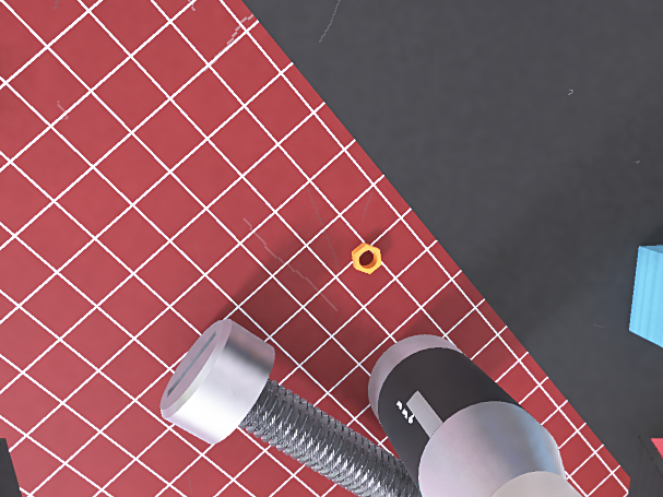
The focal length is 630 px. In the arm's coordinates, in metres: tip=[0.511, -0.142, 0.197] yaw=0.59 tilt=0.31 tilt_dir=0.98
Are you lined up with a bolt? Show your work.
Bolt: pixel (282, 419)
Spot straight below the gripper: (261, 290)
Gap right in the image ≈ 0.003 m
Gap up in the image ≈ -0.039 m
Image right, in the arm's axes = (cos(yaw), sin(yaw)) = (cos(0.59), sin(0.59)) = (0.831, 0.556)
Image up, in the arm's axes = (-sin(yaw), cos(yaw)) = (-0.556, 0.831)
Move = gap right × image right + gap up × image up = 0.003 × (0.831, 0.556) + (-0.039) × (-0.556, 0.831) = (0.024, -0.031) m
New position = tip + move = (0.511, -0.142) + (0.024, -0.031) = (0.535, -0.173) m
Distance to move = √(0.024² + (-0.031)²) = 0.039 m
Lined up (within 0.02 m)? 0.039 ≥ 0.02, so no
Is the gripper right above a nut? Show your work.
Nut: pixel (373, 264)
Spot straight below the gripper: (261, 290)
Gap right in the image ≈ 0.041 m
Gap up in the image ≈ 0.007 m
Image right, in the arm's axes = (cos(yaw), sin(yaw)) = (cos(0.59), sin(0.59)) = (0.831, 0.556)
Image up, in the arm's axes = (-sin(yaw), cos(yaw)) = (-0.556, 0.831)
Move = gap right × image right + gap up × image up = 0.041 × (0.831, 0.556) + 0.007 × (-0.556, 0.831) = (0.030, 0.029) m
New position = tip + move = (0.511, -0.142) + (0.030, 0.029) = (0.541, -0.113) m
Distance to move = √(0.030² + 0.029²) = 0.042 m
Lined up (within 0.02 m)? 0.042 ≥ 0.02, so no
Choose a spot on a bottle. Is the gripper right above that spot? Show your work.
Bottle: pixel (484, 463)
Spot straight below the gripper: (261, 290)
Gap right in the image ≈ 0.051 m
Gap up in the image ≈ -0.032 m
Image right, in the arm's axes = (cos(yaw), sin(yaw)) = (cos(0.59), sin(0.59)) = (0.831, 0.556)
Image up, in the arm's axes = (-sin(yaw), cos(yaw)) = (-0.556, 0.831)
Move = gap right × image right + gap up × image up = 0.051 × (0.831, 0.556) + (-0.032) × (-0.556, 0.831) = (0.060, 0.002) m
New position = tip + move = (0.511, -0.142) + (0.060, 0.002) = (0.571, -0.140) m
Distance to move = √(0.060² + 0.002²) = 0.060 m
Lined up (within 0.02 m)? 0.060 ≥ 0.02, so no
